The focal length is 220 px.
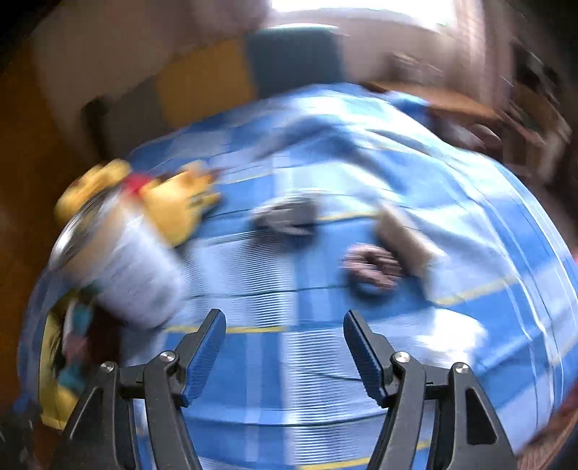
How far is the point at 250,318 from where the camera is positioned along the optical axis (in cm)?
24.5

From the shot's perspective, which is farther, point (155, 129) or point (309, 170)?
point (155, 129)

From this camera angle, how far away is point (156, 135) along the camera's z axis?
748 millimetres

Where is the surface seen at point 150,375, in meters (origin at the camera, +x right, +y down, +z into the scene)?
(-0.047, 0.044, 0.059)

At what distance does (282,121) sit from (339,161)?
224 millimetres

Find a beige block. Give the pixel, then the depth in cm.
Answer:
(405,239), 23.7 cm

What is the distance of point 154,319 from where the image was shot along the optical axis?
0.243 m

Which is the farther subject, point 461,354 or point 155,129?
point 155,129

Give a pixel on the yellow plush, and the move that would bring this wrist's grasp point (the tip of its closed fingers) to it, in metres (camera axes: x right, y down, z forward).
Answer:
(173,206), offset (-0.154, -0.100, 0.147)

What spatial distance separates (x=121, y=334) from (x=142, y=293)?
11.8 cm

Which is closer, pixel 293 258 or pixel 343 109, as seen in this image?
pixel 293 258

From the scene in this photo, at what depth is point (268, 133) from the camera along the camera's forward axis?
50.3 centimetres

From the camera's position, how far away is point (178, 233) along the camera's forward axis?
0.296m

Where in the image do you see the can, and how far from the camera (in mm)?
(123, 260), 182 mm

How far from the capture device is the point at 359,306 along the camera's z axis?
22.8 centimetres

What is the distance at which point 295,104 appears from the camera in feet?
1.695

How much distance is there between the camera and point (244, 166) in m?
0.472

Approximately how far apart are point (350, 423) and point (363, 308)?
0.402 ft

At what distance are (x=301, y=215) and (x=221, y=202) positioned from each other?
17.1 centimetres

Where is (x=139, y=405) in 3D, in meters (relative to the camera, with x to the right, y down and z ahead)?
(-0.172, 0.183, 0.175)
